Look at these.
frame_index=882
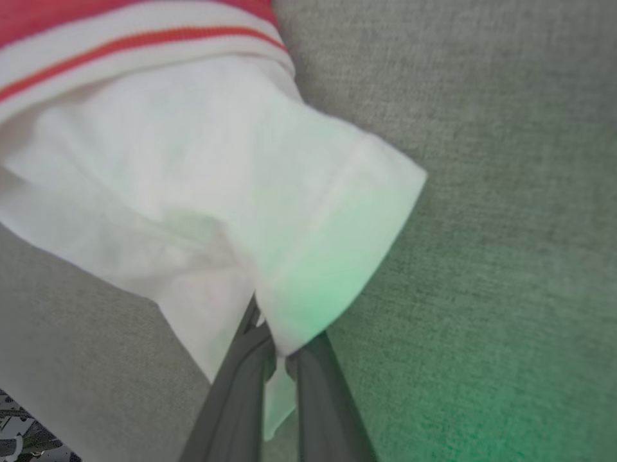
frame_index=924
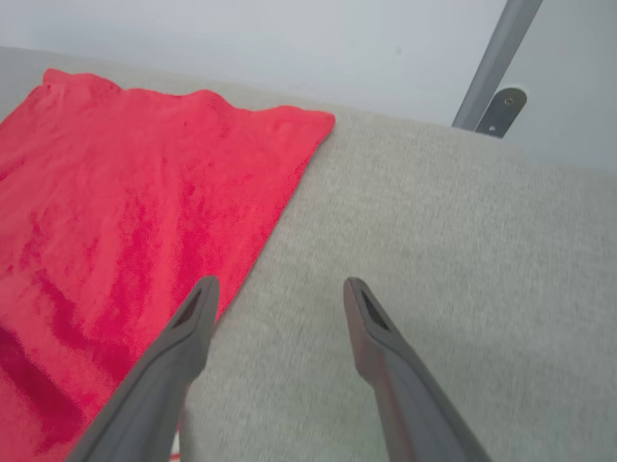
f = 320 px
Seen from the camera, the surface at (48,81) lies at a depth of 36.2 centimeters.
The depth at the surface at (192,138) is 31.4 centimeters.
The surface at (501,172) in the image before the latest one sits 10.2 centimeters from the camera.
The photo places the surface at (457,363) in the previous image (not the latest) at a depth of 10.1 centimeters.
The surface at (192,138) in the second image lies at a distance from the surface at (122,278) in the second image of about 15.7 centimeters.
